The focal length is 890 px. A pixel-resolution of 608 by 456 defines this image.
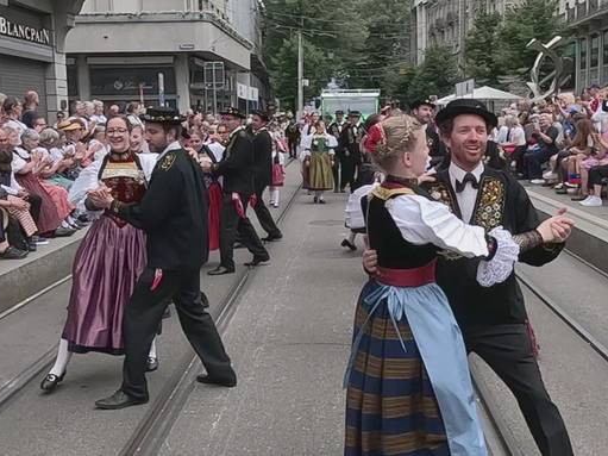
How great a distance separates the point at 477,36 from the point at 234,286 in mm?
49448

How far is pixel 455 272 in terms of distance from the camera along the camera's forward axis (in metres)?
4.09

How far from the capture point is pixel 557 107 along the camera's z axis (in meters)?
20.9

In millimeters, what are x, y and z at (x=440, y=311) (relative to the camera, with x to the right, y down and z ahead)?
(564, 343, 3652)

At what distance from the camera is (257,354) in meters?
6.95

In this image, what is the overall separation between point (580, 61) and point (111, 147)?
169 ft

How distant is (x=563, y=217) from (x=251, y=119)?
8.69 m

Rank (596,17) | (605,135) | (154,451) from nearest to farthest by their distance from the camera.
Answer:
(154,451), (605,135), (596,17)

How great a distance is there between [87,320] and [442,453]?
3188mm

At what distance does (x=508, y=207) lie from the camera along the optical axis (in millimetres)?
4143

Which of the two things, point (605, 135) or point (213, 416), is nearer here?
point (213, 416)

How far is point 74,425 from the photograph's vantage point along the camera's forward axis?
544cm

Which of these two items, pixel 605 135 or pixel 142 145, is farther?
pixel 605 135

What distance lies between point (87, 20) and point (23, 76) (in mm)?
16282

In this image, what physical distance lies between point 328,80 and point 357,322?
2570 inches

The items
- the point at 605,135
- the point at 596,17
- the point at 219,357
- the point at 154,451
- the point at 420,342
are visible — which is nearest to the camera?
the point at 420,342

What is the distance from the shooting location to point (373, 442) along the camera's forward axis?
3.71 metres

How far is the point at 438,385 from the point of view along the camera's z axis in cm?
353

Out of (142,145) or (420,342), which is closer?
(420,342)

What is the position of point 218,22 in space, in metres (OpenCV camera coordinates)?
(-3.93, -9.45, 40.94)

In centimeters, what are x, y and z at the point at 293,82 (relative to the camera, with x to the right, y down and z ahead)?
(-77, -1052, 6448)

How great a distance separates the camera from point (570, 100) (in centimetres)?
2101

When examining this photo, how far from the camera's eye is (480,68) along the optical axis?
175ft
